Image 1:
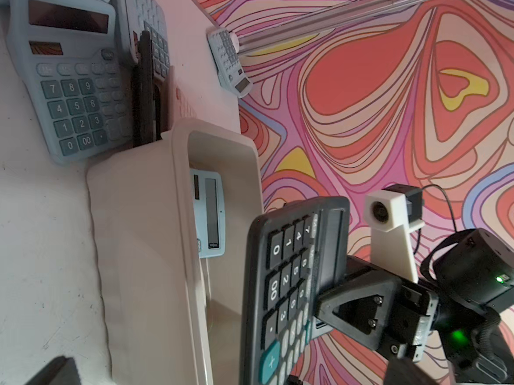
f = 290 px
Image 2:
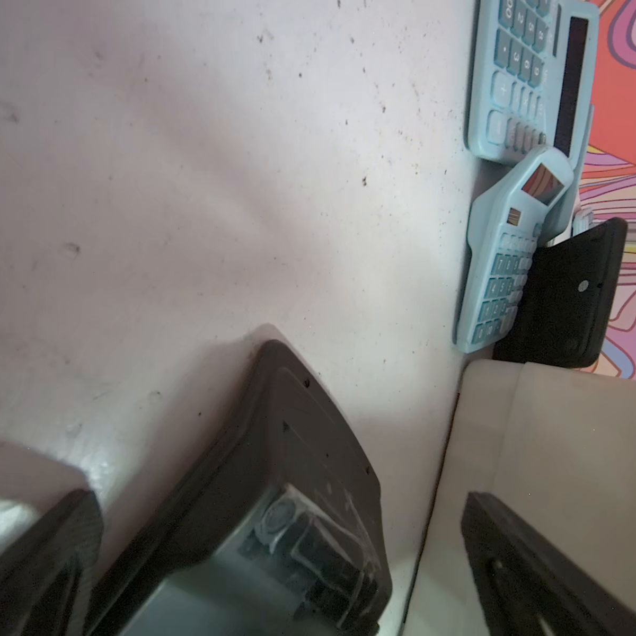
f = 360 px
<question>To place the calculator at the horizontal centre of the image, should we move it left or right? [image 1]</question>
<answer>Right.</answer>
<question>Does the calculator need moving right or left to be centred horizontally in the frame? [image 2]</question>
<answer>Left.</answer>
